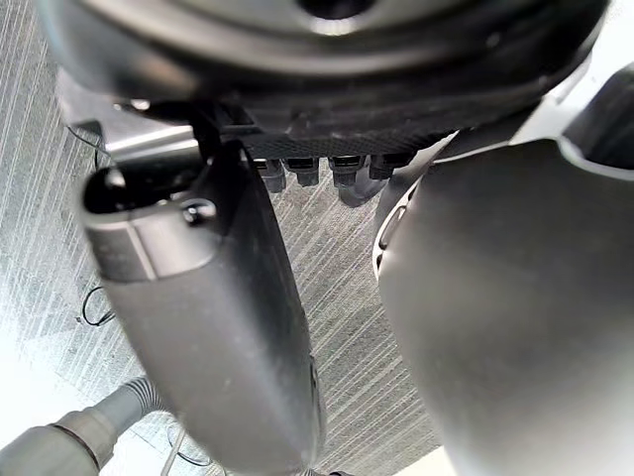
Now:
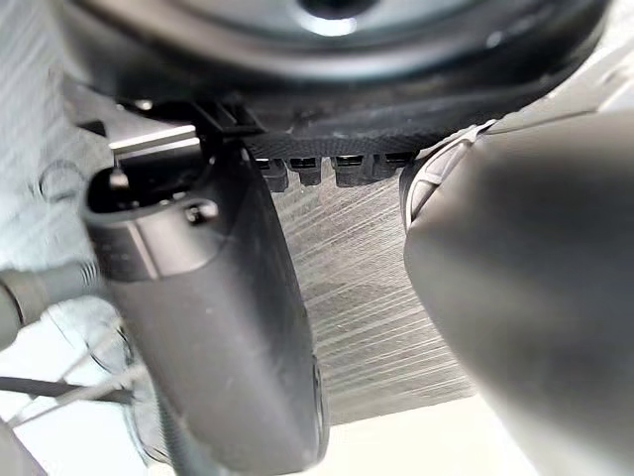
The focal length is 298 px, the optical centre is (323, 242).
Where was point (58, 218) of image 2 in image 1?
[109, 339]
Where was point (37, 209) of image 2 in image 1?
[88, 338]
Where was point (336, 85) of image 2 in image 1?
on the gripper
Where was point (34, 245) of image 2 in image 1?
[96, 371]
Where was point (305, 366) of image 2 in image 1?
on the gripper
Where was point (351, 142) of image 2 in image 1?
on the gripper
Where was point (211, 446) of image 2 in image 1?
on the gripper
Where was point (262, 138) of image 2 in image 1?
on the gripper
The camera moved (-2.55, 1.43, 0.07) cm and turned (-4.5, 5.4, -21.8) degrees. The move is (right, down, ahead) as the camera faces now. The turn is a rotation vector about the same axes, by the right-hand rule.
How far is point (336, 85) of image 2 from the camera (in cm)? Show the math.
Match in image 1: it moves with the camera, so can't triangulate
Depth by eye ≈ 4.8 cm
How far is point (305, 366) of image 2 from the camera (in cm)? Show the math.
Match in image 1: it moves with the camera, so can't triangulate
Depth by eye ≈ 7.6 cm
